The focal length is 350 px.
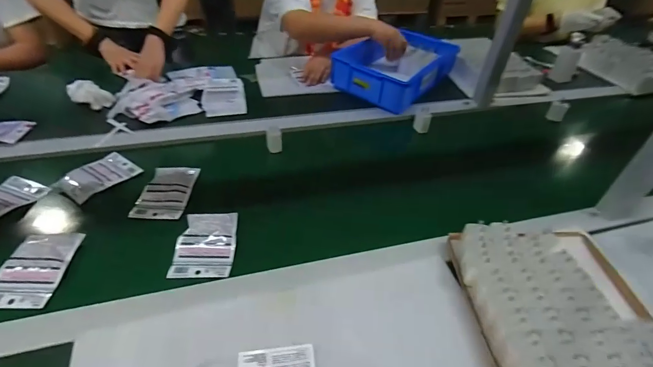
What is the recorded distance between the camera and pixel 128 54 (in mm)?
1073

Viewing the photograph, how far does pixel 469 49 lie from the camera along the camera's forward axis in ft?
3.811

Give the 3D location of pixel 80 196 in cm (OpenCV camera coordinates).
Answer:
(-46.9, 2.4, 67.2)

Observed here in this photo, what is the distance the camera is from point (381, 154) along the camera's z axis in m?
0.865

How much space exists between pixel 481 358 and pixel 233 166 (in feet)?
3.538

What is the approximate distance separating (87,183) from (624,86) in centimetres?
152.3

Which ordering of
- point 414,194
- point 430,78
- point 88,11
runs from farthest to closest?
1. point 88,11
2. point 430,78
3. point 414,194

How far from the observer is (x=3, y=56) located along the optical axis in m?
1.089

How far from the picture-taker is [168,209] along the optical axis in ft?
2.141

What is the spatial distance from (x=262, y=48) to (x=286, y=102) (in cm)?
47.9

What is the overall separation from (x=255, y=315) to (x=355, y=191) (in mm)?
451

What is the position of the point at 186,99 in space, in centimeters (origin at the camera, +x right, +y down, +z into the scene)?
(-36.5, -22.0, 92.1)

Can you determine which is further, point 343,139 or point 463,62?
point 463,62

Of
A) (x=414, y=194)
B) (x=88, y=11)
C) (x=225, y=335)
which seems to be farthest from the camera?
(x=88, y=11)

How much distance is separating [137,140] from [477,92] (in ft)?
2.899

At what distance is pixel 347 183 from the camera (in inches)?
34.66

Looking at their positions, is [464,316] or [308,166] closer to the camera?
[464,316]

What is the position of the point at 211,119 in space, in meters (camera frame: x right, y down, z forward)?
(-0.289, -0.161, 0.885)

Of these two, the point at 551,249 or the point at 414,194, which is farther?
the point at 414,194

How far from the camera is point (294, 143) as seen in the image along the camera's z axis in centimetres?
88.4

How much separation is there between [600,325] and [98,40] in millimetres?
1344

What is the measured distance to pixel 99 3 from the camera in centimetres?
112.9

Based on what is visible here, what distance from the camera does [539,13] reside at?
55.10 inches
